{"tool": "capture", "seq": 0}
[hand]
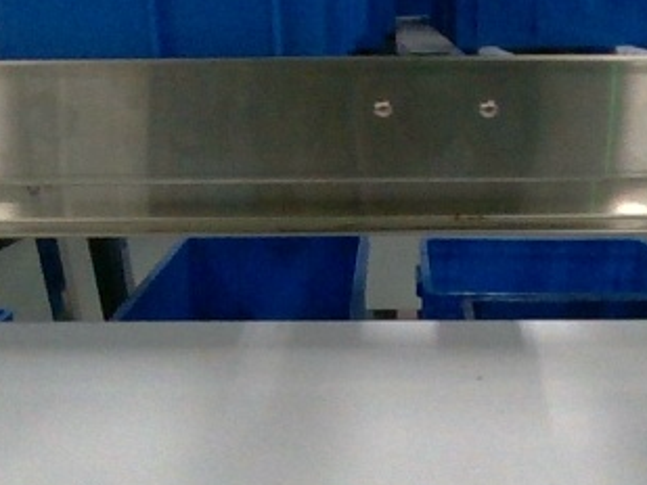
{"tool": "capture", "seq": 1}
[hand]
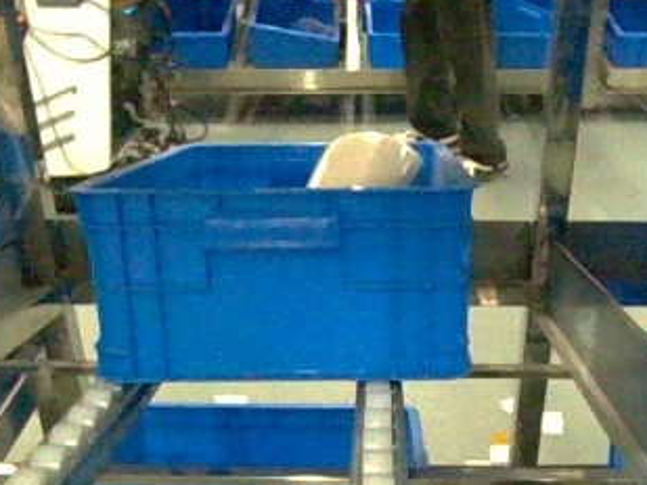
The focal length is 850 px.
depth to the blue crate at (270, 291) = 0.683 m
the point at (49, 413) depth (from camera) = 1.226 m
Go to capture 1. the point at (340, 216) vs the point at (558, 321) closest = The point at (340, 216)
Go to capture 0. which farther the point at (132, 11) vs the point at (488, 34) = The point at (488, 34)
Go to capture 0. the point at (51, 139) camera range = 0.483 m
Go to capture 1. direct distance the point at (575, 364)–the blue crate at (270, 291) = 0.355 m
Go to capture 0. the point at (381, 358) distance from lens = 0.524 m
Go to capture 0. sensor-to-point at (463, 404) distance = 0.475 m
